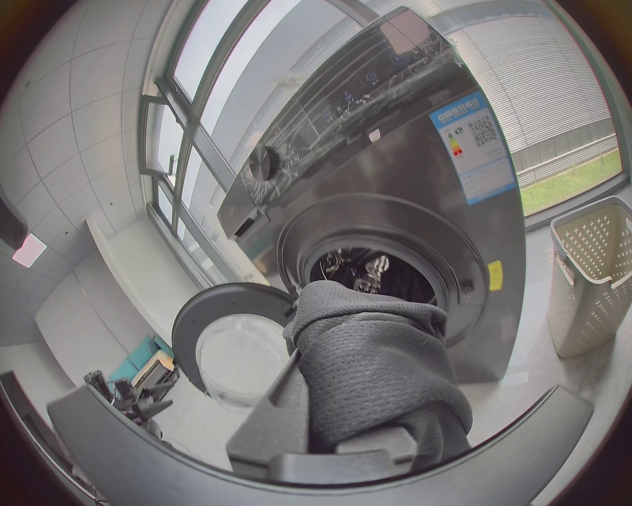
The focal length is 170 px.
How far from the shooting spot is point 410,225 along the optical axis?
21.6 cm

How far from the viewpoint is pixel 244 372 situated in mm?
388

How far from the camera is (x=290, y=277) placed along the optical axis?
0.446 m

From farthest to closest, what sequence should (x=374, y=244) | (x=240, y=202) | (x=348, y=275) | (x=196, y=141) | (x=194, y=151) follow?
(x=194, y=151) > (x=196, y=141) > (x=348, y=275) > (x=240, y=202) > (x=374, y=244)

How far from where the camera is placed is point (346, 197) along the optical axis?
23.5 cm

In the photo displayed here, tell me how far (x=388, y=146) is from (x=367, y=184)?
0.055 metres

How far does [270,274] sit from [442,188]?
1.458 feet

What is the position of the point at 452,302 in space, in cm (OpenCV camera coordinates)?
(23.8, 8.8, 24.3)

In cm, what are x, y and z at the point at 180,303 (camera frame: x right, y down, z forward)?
(-259.3, 98.8, 266.5)

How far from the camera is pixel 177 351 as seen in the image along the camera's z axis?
358 mm

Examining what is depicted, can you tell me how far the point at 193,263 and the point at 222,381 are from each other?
3703mm

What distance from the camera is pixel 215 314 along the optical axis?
1.259 ft

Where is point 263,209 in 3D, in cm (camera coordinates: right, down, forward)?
(-10.3, -8.4, 32.3)

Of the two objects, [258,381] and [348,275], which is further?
[348,275]

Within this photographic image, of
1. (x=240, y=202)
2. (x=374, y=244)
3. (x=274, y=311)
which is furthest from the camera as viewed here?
(x=274, y=311)

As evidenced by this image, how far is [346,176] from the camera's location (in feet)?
0.701

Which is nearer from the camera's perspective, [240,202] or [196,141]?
[240,202]

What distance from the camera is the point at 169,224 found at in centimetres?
299.1

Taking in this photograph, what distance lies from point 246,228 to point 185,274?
381.6cm

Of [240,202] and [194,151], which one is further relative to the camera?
[194,151]

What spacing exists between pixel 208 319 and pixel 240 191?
0.326 m

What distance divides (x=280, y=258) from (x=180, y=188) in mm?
2560

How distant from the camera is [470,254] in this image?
0.612 ft
